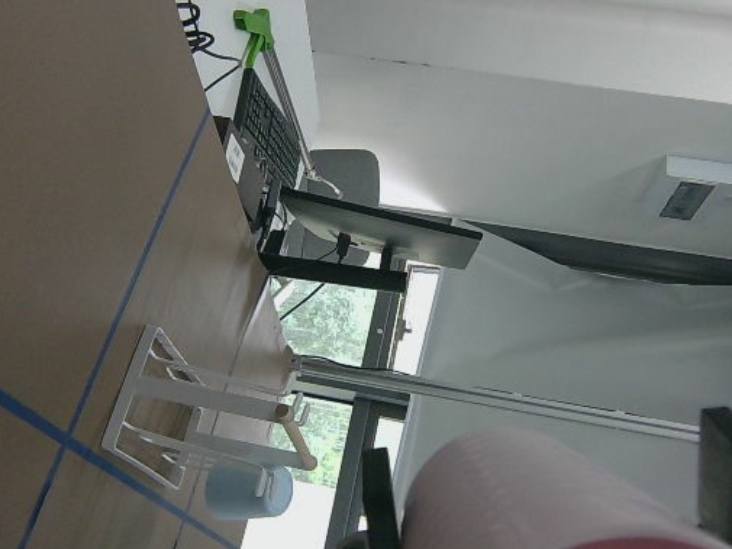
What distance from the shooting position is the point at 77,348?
58.4 cm

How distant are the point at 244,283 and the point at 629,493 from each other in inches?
34.96

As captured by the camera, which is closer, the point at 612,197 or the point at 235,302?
the point at 235,302

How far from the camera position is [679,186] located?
247.4cm

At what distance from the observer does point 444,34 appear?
2361mm

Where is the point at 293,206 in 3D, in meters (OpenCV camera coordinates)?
(-0.118, -0.111, 1.095)

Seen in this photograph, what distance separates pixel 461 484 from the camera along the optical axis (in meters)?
0.20

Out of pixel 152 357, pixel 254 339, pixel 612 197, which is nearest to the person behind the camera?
pixel 152 357

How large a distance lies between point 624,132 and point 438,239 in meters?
1.62

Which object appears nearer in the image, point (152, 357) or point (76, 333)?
point (76, 333)

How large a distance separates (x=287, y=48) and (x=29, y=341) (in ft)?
3.42

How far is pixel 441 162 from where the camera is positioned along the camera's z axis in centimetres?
278.0

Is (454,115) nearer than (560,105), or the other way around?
(560,105)

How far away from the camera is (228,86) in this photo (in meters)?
1.11

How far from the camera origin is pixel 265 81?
1298 mm

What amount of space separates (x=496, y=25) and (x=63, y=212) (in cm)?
213.9

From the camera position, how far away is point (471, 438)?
0.756 feet

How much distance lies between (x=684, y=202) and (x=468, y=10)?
108.3 centimetres

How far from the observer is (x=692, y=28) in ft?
7.63

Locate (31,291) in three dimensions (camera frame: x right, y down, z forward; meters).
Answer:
(-0.251, 0.013, 0.504)

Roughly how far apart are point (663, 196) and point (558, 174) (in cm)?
39.4

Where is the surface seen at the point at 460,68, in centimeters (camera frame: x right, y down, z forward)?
(32.3, -70.6, 229.6)

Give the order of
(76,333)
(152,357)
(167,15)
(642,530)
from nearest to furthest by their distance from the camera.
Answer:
(642,530)
(76,333)
(167,15)
(152,357)
